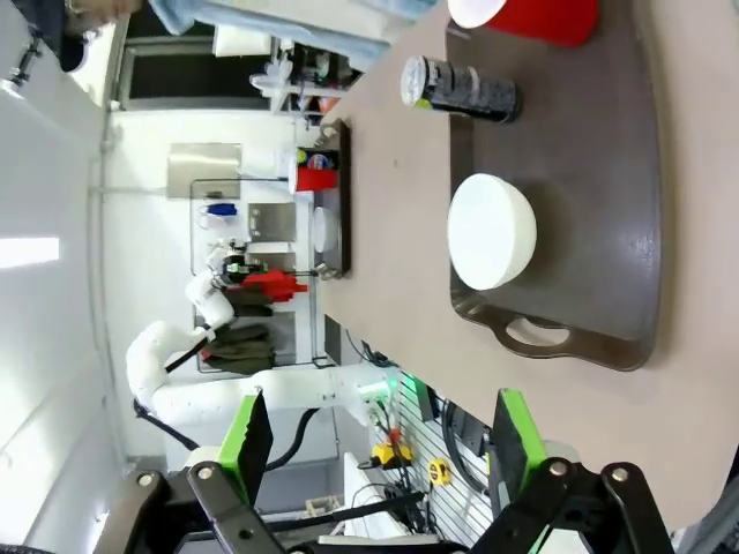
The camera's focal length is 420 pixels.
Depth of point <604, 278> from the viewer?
31 cm.

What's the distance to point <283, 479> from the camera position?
About 445 cm from the camera.

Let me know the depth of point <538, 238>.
About 39 cm.

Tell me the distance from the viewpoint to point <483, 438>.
71 cm, roughly.

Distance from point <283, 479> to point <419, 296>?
They're about 454 cm apart.

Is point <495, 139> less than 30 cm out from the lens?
No

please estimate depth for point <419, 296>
Roughly 65 cm from the viewpoint.

